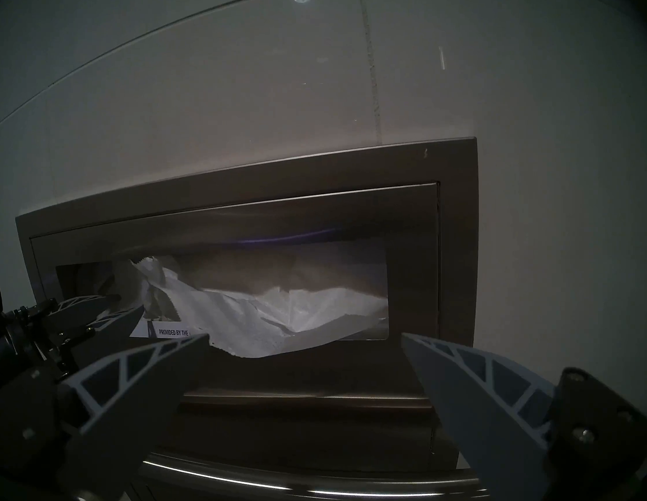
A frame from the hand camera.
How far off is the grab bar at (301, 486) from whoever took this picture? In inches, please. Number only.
7.2
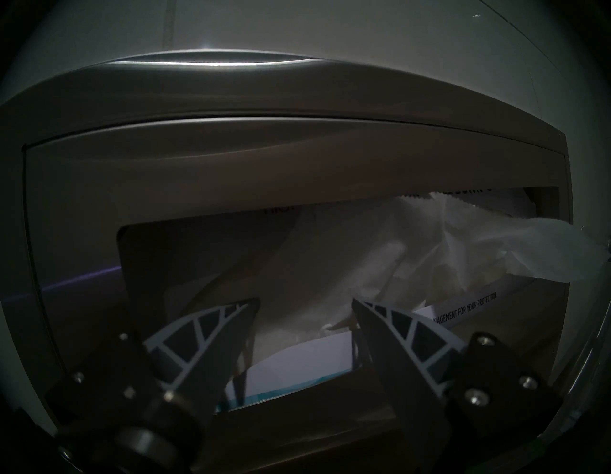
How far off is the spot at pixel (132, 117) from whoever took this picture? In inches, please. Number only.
2.6
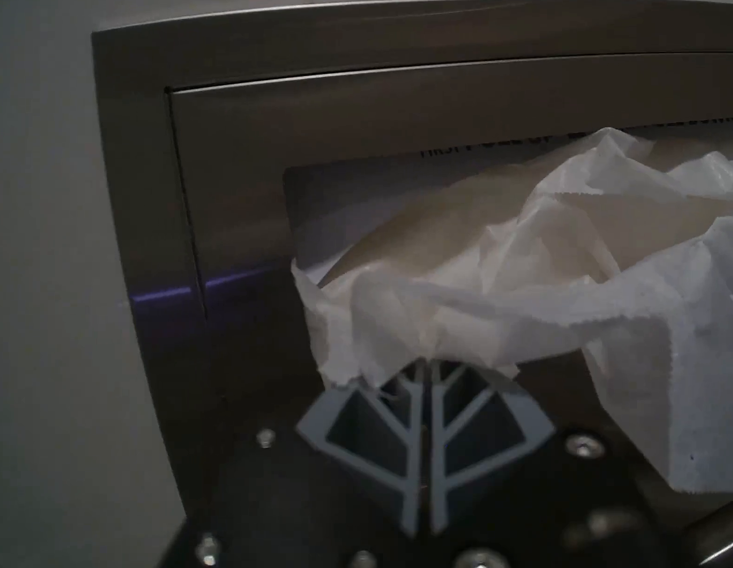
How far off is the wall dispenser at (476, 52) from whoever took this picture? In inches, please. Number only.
6.5
